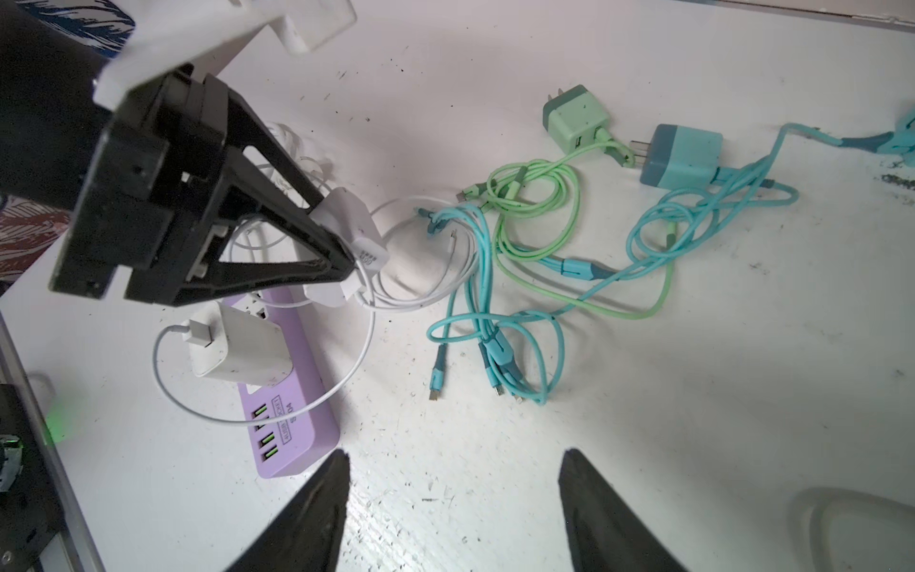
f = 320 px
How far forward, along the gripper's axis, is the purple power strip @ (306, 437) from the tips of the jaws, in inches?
3.8 inches.

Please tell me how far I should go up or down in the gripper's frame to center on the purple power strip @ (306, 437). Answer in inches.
Down 4.2 inches.

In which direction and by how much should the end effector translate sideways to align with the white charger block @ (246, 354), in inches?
Left 5.3 inches.

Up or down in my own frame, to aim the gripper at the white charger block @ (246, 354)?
Down.

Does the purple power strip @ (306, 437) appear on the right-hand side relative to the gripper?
No.

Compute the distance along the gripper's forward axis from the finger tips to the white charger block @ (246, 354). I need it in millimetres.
108 millimetres.

